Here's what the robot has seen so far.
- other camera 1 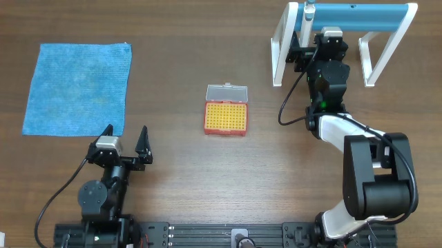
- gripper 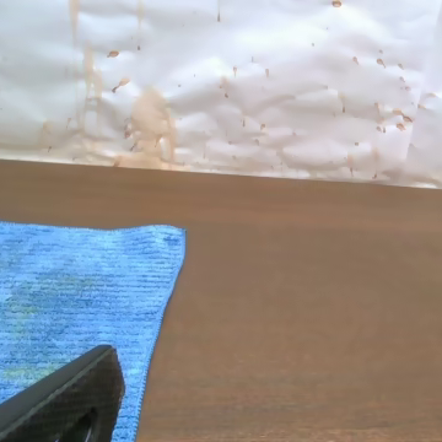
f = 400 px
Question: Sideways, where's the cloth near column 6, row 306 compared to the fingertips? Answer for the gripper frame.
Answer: left by 238 mm

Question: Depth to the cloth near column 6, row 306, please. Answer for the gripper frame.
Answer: ~328 mm

